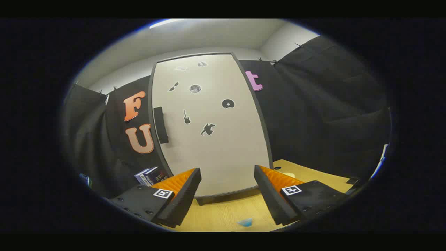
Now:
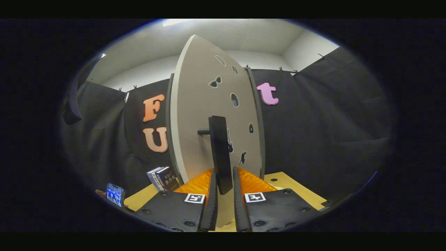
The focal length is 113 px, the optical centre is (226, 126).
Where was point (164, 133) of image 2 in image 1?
[148, 130]
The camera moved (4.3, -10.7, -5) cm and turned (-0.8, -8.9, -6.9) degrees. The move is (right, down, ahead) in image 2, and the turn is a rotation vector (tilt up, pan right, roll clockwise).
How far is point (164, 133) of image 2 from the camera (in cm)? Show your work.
In image 1: (148, 130)
Lens distortion: too large to triangulate
Depth ≈ 90.3 cm
